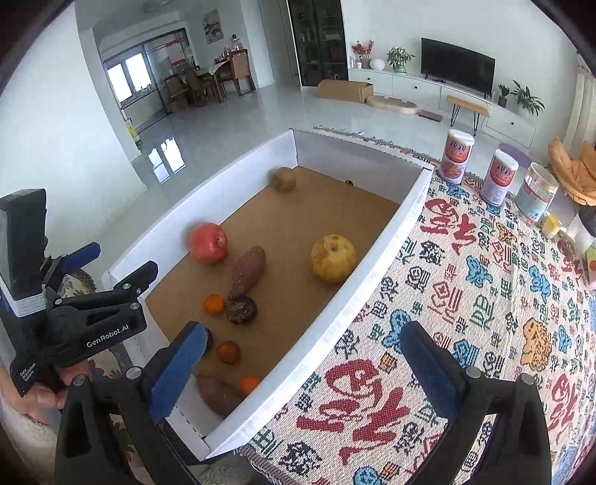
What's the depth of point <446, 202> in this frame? Estimated at 1.3 feet.
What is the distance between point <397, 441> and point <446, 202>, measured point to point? Just about 1.4 feet.
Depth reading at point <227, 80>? Depth: 9.9 feet.
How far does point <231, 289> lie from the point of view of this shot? Roughly 1.0 feet.
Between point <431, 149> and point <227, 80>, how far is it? Approximately 11.9 feet.
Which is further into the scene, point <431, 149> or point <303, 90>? Point <303, 90> sits farther back.
